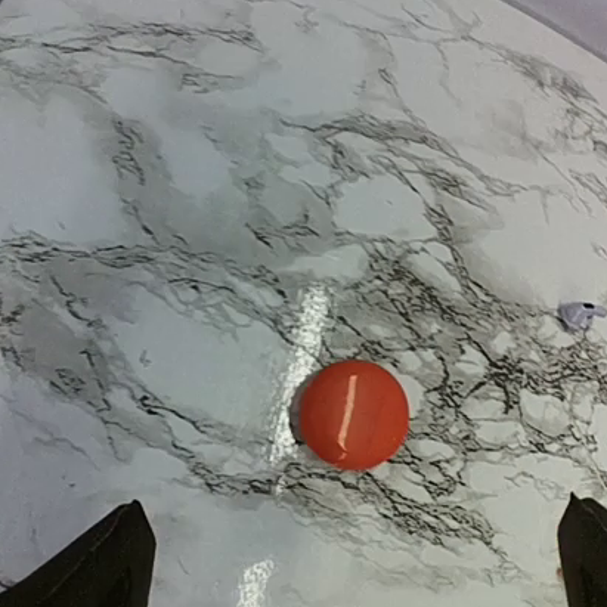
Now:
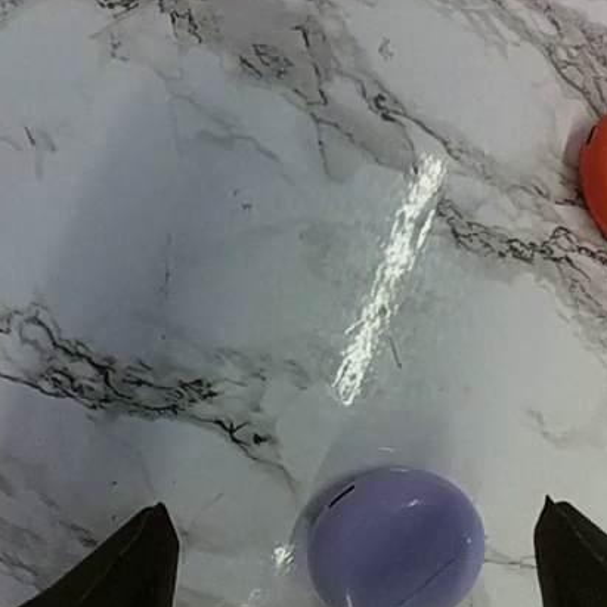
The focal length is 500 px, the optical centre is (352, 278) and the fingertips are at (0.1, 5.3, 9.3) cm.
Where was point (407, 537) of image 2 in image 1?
out of view
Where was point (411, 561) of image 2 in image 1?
out of view
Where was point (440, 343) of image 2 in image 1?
[212, 555]
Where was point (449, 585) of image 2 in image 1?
out of view
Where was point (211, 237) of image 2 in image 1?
[54, 505]
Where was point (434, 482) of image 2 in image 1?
out of view
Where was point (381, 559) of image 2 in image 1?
out of view
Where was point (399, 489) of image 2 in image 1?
out of view
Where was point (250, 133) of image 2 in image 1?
[65, 436]
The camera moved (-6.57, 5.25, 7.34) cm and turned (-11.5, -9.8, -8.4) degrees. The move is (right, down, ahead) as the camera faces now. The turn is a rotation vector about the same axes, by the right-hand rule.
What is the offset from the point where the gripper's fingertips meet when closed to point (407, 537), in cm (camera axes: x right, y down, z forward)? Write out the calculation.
Same point in image 1: out of view, so can't triangulate
Depth by eye ≈ 12.2 cm
Right of the camera ≈ 1.5 cm
Down from the camera ≈ 7.0 cm
Offset = (right, down, depth) − fingertips = (1.5, 7.0, 12.2) − (0.1, 5.3, 9.3) = (1.4, 1.7, 2.9) cm
Between the fingers? no
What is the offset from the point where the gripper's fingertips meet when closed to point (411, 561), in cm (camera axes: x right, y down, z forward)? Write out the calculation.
Same point in image 1: out of view, so can't triangulate
Depth by eye ≈ 12.1 cm
Right of the camera ≈ 1.6 cm
Down from the camera ≈ 7.7 cm
Offset = (right, down, depth) − fingertips = (1.6, 7.7, 12.1) − (0.1, 5.3, 9.3) = (1.5, 2.4, 2.8) cm
Between the fingers? no
